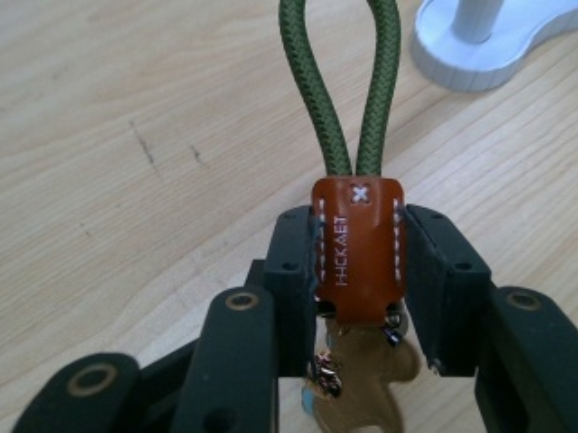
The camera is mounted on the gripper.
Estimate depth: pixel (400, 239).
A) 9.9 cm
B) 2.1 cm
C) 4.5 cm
A) 9.9 cm
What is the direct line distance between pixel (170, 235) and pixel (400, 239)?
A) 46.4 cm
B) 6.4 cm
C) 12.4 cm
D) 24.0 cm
C) 12.4 cm
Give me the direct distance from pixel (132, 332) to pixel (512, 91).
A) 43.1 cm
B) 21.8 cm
B) 21.8 cm
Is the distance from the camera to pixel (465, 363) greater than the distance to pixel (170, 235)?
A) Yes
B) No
B) No
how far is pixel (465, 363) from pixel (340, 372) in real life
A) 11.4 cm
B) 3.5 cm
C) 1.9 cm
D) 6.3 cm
B) 3.5 cm
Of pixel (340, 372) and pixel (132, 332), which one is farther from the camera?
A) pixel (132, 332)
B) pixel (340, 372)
A) pixel (132, 332)
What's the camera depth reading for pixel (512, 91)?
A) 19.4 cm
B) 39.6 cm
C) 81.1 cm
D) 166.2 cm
A) 19.4 cm
